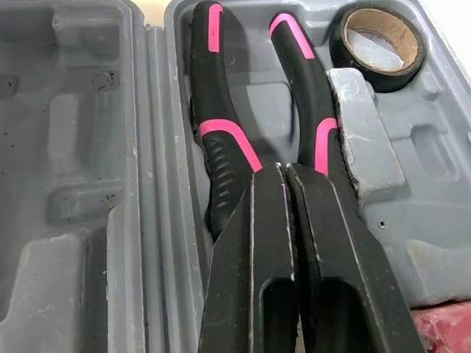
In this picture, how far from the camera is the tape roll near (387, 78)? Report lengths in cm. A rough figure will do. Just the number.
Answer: 13
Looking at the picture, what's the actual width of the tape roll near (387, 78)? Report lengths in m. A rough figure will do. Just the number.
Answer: 0.04
